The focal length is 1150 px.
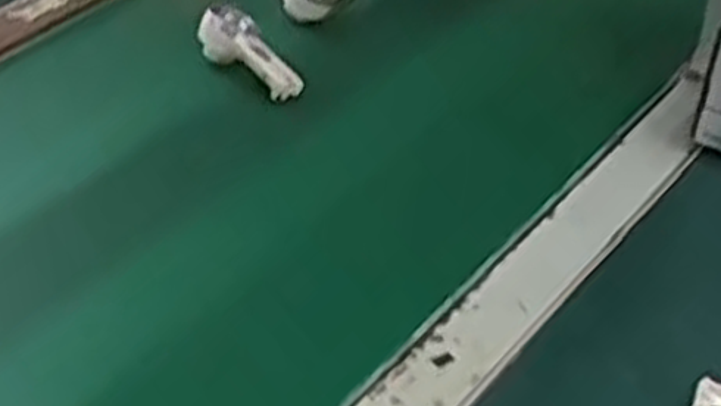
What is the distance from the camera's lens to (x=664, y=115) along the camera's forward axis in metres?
0.720

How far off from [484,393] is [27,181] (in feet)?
1.307

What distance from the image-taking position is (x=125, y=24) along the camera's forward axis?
83.7 cm

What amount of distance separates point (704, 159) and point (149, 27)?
0.390m

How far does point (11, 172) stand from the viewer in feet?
2.616

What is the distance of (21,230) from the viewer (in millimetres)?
802

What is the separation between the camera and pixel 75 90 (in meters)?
0.813

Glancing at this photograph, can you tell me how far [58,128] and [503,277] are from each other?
1.171 feet

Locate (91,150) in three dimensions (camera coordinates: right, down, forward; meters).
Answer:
(-0.189, -0.037, 0.808)

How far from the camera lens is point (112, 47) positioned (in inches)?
32.54

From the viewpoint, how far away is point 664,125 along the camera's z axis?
0.719 m

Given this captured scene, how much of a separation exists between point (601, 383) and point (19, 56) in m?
0.486

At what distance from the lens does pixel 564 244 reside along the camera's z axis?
25.45 inches

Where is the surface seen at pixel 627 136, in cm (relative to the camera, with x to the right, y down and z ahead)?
(16.6, -4.1, 73.4)

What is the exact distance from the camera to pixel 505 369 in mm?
559

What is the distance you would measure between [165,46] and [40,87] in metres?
0.093

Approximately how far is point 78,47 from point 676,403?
497 mm

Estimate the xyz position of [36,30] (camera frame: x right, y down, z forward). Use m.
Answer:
(-0.236, -0.126, 0.838)
